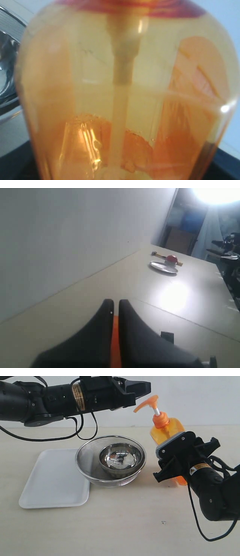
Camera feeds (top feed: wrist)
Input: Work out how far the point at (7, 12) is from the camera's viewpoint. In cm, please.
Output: ~25.0 cm
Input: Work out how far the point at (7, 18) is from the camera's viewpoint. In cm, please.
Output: ~24.7 cm
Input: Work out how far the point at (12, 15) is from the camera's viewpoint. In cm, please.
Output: ~25.1 cm
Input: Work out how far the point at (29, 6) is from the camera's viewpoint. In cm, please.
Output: ~43.0 cm
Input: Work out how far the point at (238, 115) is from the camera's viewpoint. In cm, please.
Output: ~45.6 cm
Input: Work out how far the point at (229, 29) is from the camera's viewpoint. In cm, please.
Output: ~36.6 cm
